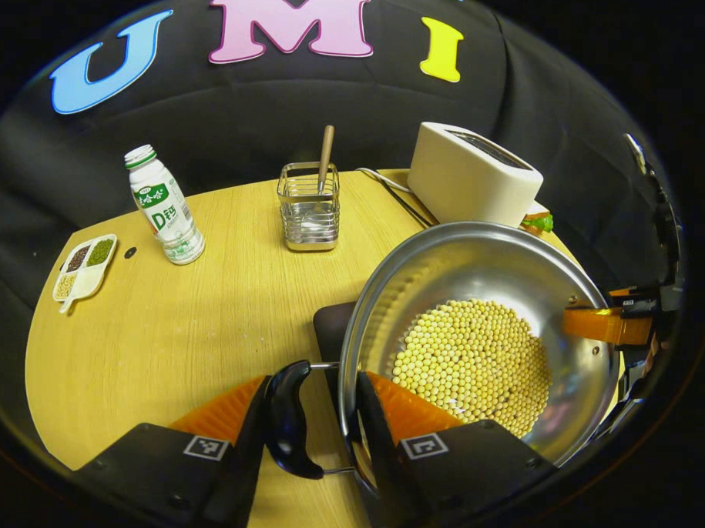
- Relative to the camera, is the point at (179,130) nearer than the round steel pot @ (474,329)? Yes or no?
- no
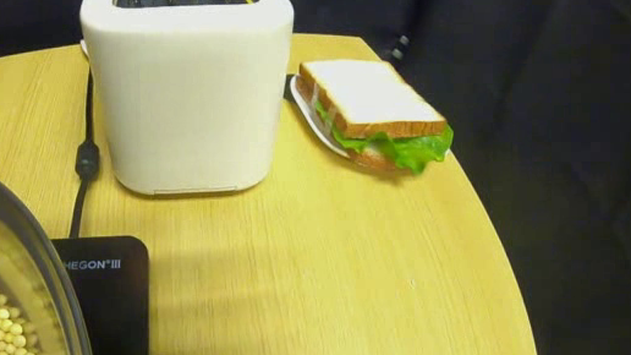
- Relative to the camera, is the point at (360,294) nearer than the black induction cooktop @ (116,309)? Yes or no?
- no
